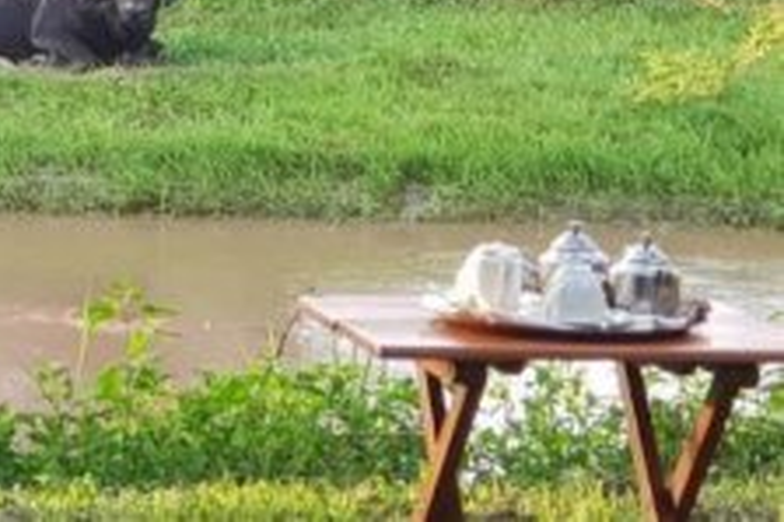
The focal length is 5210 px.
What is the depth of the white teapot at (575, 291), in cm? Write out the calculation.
Edge pixels: (541, 307), (610, 307)
Physical span ≈ 9.8 cm
Span in pixels = 610 - 541 = 69 px
Distance = focal length · physical span / span in pixels = 5210 · 9.8 / 69 = 740.0 cm
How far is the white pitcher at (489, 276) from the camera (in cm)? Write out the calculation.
Edge pixels: (454, 276), (527, 275)
Physical span ≈ 10.6 cm
Span in pixels = √((527 - 454)² + (276 - 275)²) = 73 px
Distance = focal length · physical span / span in pixels = 5210 · 10.6 / 73 = 756.5 cm
